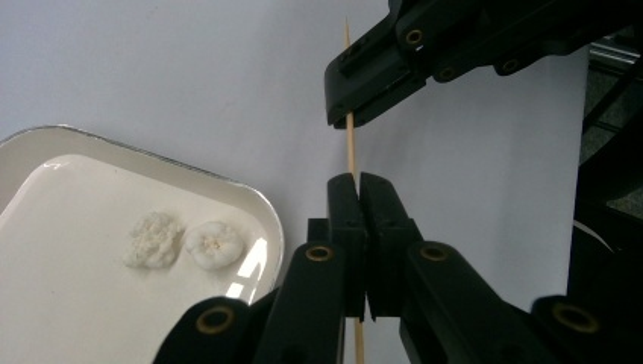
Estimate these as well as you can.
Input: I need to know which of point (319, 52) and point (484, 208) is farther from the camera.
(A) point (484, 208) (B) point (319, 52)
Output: (B) point (319, 52)
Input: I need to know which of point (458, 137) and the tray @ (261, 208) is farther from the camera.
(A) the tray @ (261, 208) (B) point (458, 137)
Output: (B) point (458, 137)
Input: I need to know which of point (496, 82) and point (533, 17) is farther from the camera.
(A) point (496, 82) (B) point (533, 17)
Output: (A) point (496, 82)
